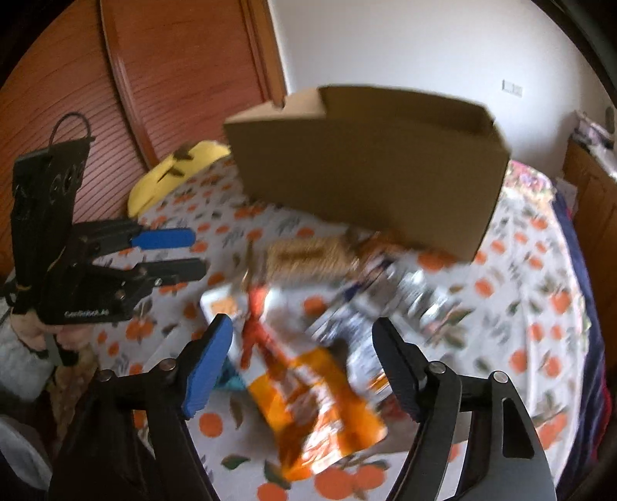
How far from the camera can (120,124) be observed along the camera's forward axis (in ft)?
1.735

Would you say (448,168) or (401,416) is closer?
(401,416)

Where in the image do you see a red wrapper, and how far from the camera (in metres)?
[258, 327], 0.167 metres

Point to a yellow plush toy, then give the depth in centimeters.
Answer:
(177, 169), 62.2 centimeters

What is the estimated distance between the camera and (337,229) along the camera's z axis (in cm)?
26.0

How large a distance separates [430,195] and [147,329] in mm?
300

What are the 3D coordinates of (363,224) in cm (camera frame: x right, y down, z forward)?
(6.4, -3.2, 24.3)

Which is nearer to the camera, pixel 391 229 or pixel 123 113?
pixel 391 229

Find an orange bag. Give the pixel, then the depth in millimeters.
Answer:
(320, 408), 117 millimeters

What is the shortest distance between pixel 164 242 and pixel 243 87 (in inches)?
41.60

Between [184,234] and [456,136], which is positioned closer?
[456,136]

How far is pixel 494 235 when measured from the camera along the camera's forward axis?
0.214 metres

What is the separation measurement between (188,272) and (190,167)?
58.8cm

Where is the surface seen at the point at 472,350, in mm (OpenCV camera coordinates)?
(133, 75, 140)

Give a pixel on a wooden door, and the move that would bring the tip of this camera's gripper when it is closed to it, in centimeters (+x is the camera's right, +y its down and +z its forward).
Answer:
(162,77), offset (-49.9, -66.9, 42.3)

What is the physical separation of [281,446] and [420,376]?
0.096 meters

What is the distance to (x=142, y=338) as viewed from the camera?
194 millimetres

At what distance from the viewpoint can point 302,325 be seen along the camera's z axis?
184 millimetres

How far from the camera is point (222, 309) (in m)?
0.180

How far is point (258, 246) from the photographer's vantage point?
0.262 meters

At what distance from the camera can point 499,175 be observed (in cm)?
12.2
